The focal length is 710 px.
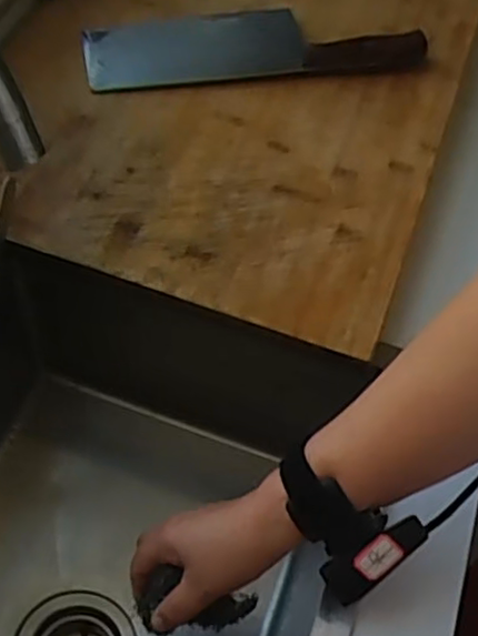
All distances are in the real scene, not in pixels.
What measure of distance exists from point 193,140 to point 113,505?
1.566 feet

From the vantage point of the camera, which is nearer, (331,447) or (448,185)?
(331,447)

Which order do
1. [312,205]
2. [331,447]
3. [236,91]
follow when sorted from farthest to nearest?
[236,91] > [312,205] > [331,447]

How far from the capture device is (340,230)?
629 mm

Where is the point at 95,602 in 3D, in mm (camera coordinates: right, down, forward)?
(-134, 264, 625)

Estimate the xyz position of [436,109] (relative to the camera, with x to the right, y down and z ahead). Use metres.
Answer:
(0.183, -0.192, 0.722)

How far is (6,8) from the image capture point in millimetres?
767

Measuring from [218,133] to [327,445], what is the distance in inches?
14.57

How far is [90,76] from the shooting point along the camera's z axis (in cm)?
72.7

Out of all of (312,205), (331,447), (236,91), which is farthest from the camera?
(236,91)

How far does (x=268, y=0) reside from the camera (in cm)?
82.3

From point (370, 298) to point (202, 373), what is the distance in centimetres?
16.7

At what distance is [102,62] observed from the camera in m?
0.739

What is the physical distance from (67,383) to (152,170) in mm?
244

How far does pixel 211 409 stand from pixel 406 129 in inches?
12.59

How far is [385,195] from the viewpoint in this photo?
66.2cm

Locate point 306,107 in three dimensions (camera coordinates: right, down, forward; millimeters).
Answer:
(61, -195, 715)

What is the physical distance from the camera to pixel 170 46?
0.761 metres

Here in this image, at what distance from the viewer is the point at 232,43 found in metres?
0.774

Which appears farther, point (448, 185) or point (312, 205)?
point (448, 185)

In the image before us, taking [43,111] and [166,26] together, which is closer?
[43,111]

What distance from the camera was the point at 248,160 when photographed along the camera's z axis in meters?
0.674

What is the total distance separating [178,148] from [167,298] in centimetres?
16.7
